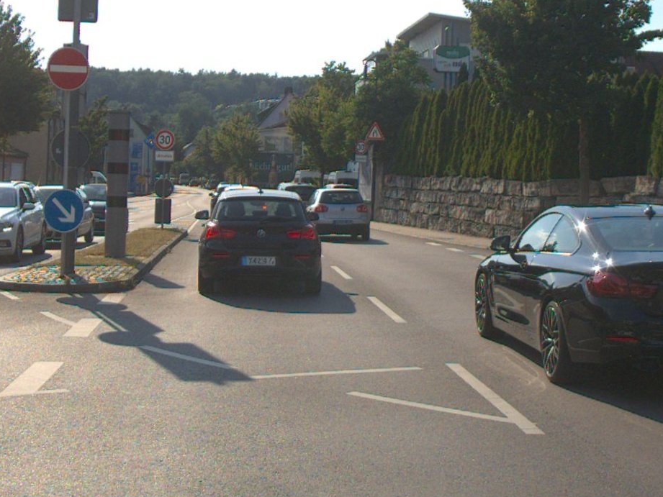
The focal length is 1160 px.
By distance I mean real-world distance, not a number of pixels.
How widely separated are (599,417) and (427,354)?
288cm

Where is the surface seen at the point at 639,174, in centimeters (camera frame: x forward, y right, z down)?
(2944, 770, -177)

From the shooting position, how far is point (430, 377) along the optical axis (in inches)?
378

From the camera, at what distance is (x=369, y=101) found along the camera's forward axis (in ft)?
172

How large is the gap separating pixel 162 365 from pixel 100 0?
29.7ft

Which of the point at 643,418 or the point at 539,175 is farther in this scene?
the point at 539,175

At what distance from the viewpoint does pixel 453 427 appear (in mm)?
7570

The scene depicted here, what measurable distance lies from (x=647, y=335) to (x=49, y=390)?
4345 millimetres

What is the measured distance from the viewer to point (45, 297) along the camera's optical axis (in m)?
16.2

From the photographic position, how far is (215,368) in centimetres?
971

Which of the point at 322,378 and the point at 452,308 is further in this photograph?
the point at 452,308

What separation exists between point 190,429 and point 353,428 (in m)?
1.05

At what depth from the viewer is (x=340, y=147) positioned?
57597mm

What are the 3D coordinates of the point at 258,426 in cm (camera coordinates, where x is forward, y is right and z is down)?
(749, -47, 108)

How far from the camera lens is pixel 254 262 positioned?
51.2ft

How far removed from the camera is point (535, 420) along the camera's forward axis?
785 cm

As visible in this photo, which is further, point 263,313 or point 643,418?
point 263,313

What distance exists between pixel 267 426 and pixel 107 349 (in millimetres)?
3644

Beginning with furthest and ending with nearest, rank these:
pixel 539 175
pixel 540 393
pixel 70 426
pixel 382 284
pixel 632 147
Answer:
pixel 539 175
pixel 632 147
pixel 382 284
pixel 540 393
pixel 70 426

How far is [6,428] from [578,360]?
13.9 ft

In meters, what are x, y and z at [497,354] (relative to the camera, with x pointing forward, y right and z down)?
(10.87, 1.52, 0.92)

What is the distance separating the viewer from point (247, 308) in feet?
47.8

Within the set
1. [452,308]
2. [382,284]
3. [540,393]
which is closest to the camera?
[540,393]
